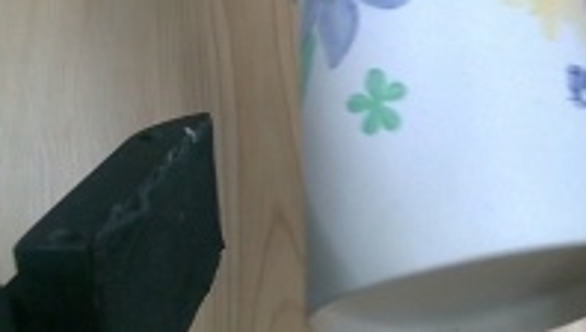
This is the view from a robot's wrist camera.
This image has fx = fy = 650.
The distance from the camera to pixel (457,1) comes out to 94 mm.
The distance between the lens and pixel (264,125) is 234 mm.
The depth at pixel (466,75) is 90 mm.
The segment joining pixel (466,75) and pixel (457,1) has a length of 13 mm.
From the look of it, pixel (362,102) is 96 mm from the camera.
